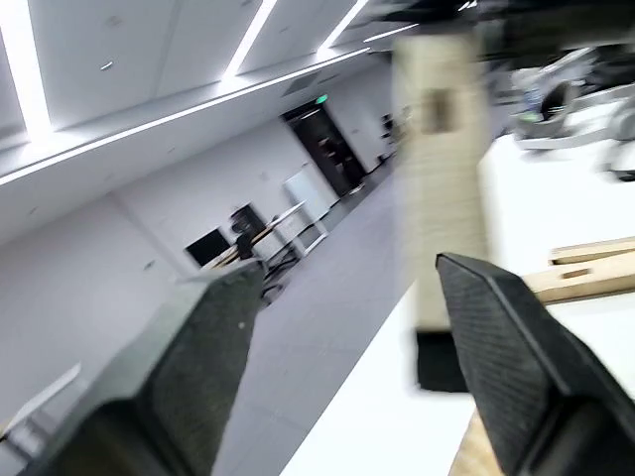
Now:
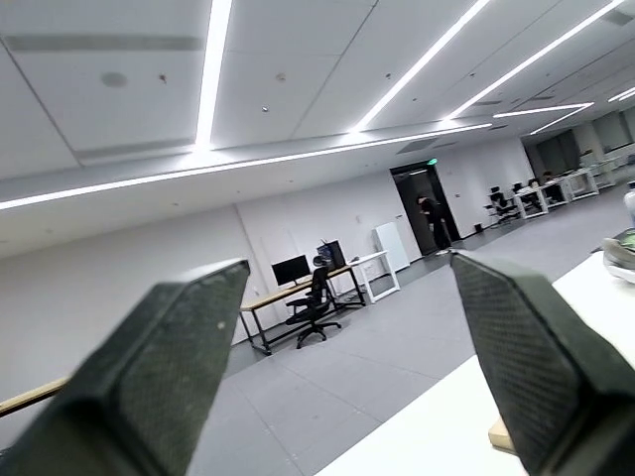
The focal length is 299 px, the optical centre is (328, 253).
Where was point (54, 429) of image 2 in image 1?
on the gripper
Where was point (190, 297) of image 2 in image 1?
on the gripper
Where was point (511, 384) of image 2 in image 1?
on the gripper
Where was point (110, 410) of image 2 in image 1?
on the gripper
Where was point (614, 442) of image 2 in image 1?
on the gripper
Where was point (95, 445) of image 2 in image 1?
on the gripper
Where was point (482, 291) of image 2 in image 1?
on the gripper
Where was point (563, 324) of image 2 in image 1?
on the gripper
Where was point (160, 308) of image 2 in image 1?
on the gripper
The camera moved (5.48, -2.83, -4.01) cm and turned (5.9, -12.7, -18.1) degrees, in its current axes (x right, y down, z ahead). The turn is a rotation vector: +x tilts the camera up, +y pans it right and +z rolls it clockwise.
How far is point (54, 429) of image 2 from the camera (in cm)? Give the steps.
Same point in image 1: it moves with the camera, so can't triangulate
Estimated depth ~ 4.5 cm
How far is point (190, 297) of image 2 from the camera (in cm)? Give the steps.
Same point in image 1: it moves with the camera, so can't triangulate
Estimated depth ~ 6.7 cm
